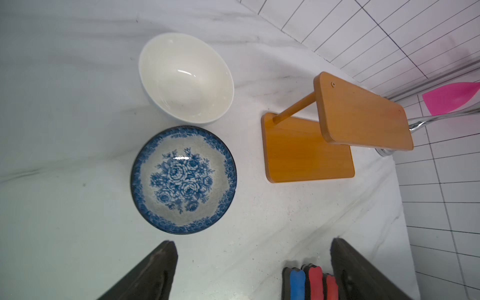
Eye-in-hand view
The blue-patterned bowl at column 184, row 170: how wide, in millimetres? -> I'd say 120 millimetres.
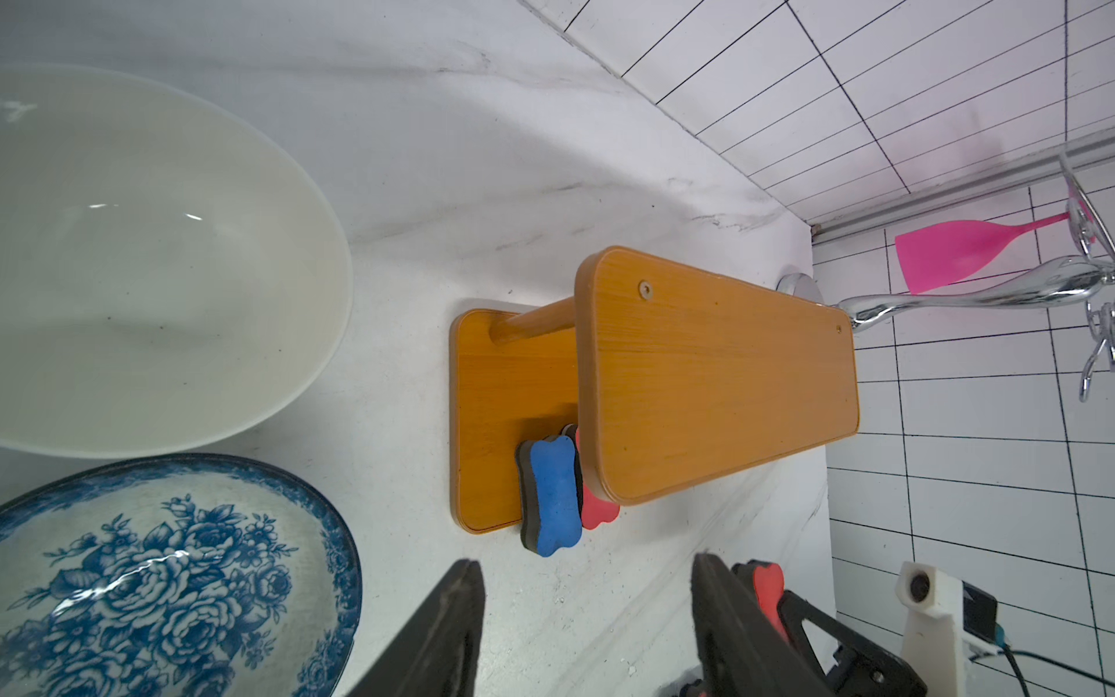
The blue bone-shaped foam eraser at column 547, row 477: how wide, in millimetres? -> I'd say 38 millimetres.
